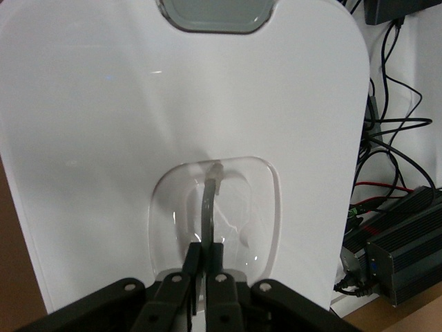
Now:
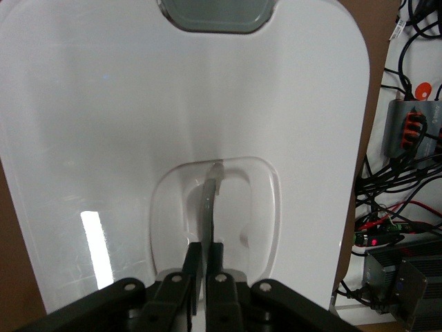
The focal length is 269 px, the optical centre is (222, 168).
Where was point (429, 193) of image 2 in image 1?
[369, 171]
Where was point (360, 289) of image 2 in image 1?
[344, 278]
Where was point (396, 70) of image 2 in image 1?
hidden
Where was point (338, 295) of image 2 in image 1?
hidden
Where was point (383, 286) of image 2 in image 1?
[361, 270]
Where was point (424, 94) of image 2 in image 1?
hidden
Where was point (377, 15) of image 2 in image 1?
hidden
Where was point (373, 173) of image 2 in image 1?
hidden
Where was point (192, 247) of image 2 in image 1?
on the gripper
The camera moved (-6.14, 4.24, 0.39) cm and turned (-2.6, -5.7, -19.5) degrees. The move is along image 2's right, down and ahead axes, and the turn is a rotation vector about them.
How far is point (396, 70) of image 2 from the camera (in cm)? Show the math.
In image 1: hidden, so can't triangulate
Depth ≈ 41.6 cm
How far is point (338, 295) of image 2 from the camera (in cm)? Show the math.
In image 1: hidden, so can't triangulate
Depth ≈ 56.6 cm
